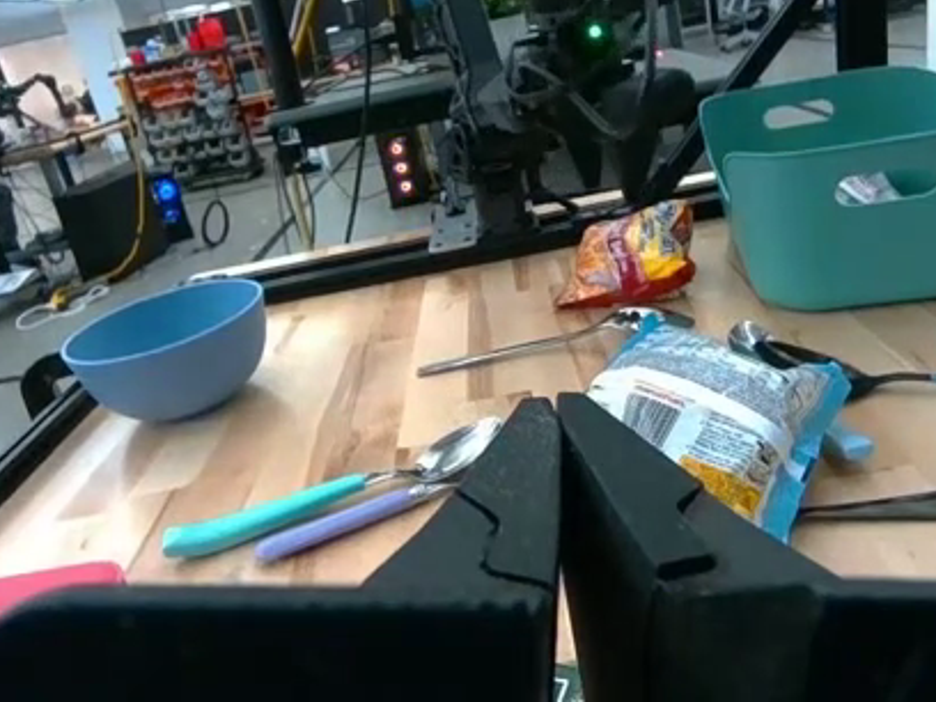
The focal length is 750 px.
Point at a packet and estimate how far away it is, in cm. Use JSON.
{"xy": [732, 414], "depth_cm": 32.6}
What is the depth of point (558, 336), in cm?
55.5
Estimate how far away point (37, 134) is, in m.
4.17
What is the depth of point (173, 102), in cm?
454.8
